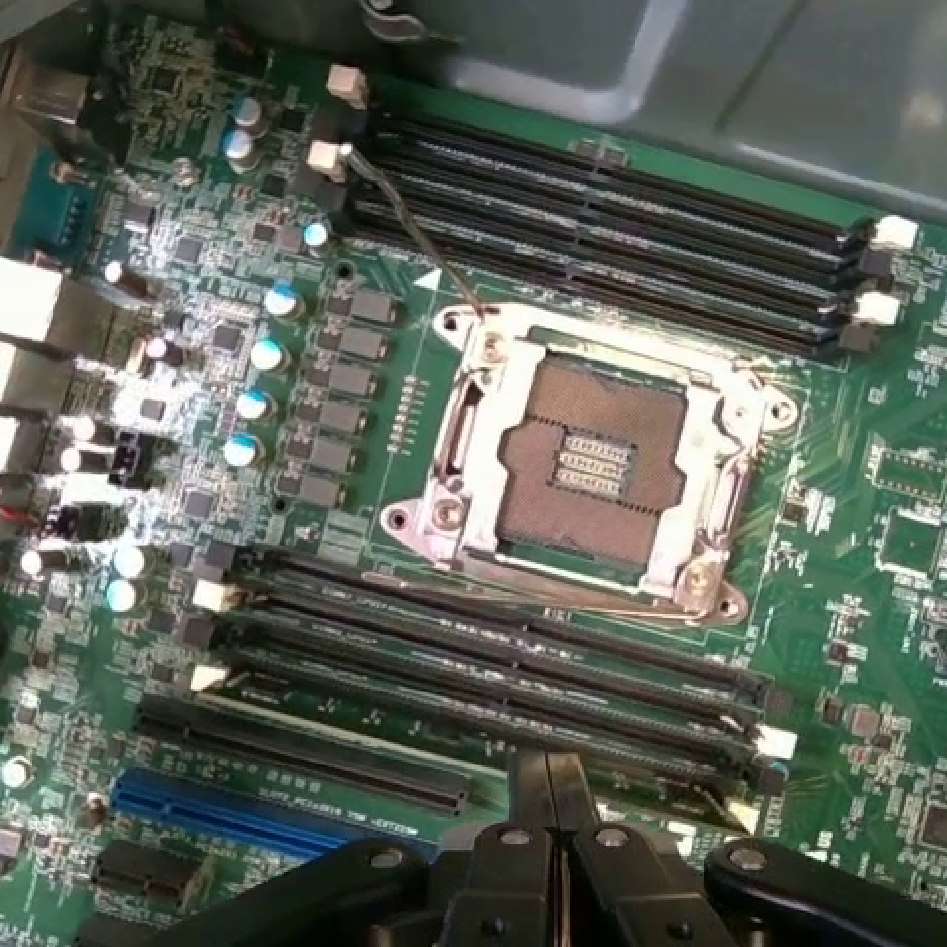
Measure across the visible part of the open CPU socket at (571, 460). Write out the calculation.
Physical size: about 8.4 cm
Edges: (442, 427), (740, 504)
Apparent size = sqrt((740 - 442)^2 + (504 - 427)^2) = 308 px
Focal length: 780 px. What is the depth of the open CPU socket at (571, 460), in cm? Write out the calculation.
Distance from the camera = focal length * physical size / apparent size = 780 * 8.4 / 308 = 21.3 cm
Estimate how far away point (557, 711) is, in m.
0.210
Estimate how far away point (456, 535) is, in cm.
20.9
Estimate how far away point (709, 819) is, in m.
0.195
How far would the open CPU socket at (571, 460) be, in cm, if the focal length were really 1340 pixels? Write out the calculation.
Distance from the camera = focal length * physical size / apparent size = 1340 * 8.4 / 308 = 36.5 cm
